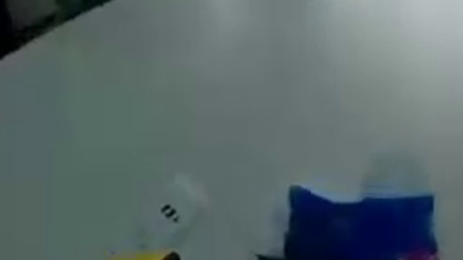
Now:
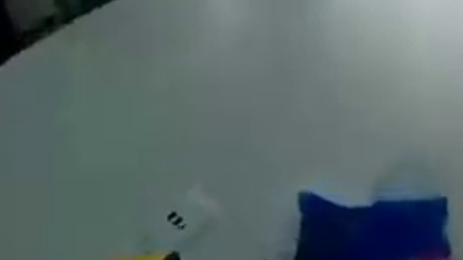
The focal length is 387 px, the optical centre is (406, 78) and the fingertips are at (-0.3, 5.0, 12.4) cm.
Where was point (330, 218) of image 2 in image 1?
[320, 214]
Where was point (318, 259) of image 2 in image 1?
[308, 253]
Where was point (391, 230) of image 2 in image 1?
[379, 226]
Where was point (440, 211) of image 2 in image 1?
[426, 209]
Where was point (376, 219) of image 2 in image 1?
[365, 215]
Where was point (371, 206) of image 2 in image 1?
[360, 202]
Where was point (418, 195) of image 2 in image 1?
[406, 193]
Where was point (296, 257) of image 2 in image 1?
[285, 250]
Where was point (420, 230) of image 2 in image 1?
[406, 227]
